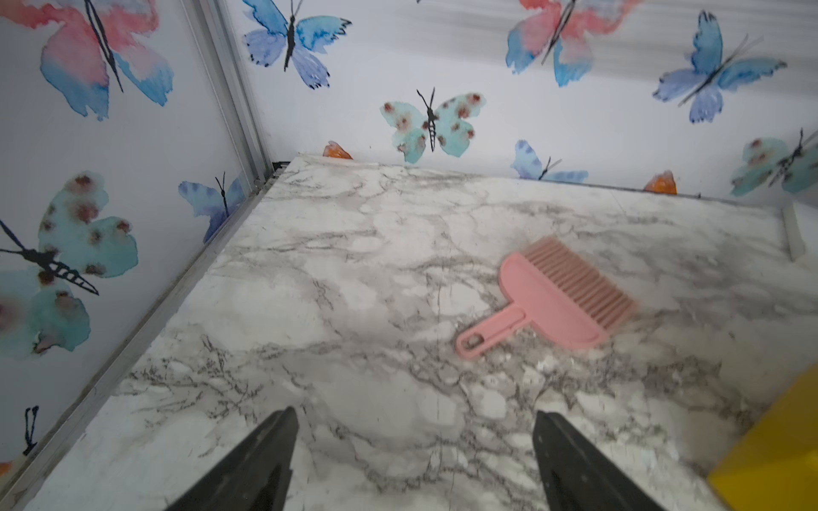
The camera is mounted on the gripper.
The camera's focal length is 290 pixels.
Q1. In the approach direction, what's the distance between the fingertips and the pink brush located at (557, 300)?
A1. 6.9 in

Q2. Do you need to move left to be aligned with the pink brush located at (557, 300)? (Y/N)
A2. N

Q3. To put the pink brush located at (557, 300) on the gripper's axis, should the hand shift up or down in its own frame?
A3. down

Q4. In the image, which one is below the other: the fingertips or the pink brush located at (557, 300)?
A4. the fingertips

